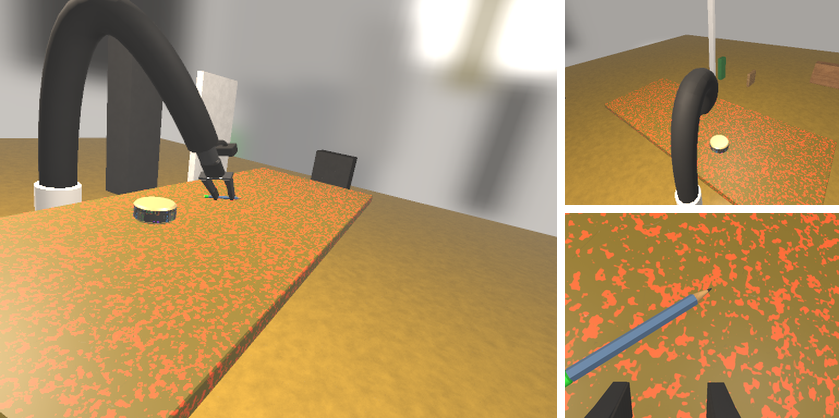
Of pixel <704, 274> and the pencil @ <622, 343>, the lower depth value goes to the pencil @ <622, 343>.
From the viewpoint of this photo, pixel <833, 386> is 14.8 centimetres away.
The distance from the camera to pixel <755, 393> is 13.2 centimetres.
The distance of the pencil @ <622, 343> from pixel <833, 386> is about 14.1 centimetres.
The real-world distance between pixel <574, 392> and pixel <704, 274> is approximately 10.8 centimetres.
